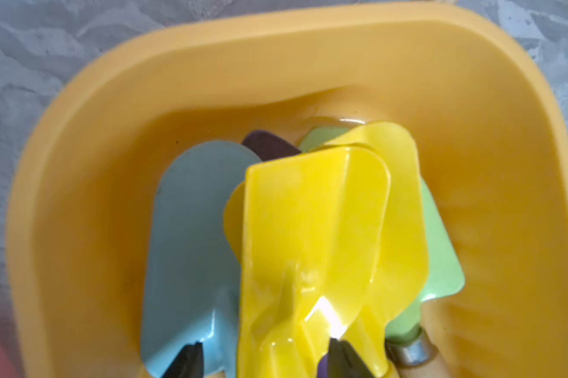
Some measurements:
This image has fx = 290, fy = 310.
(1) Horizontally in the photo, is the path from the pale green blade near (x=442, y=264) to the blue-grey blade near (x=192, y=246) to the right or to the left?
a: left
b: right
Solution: a
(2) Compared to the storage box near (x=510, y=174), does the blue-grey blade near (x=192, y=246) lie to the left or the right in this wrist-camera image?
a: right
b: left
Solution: b
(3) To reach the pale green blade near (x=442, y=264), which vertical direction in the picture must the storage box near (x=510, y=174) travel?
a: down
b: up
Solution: a
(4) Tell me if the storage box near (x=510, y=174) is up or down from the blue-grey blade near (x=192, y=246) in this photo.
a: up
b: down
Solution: a
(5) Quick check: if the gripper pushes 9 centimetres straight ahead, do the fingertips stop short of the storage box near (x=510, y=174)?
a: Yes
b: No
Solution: b
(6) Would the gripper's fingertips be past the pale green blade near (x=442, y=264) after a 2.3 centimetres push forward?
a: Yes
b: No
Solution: b
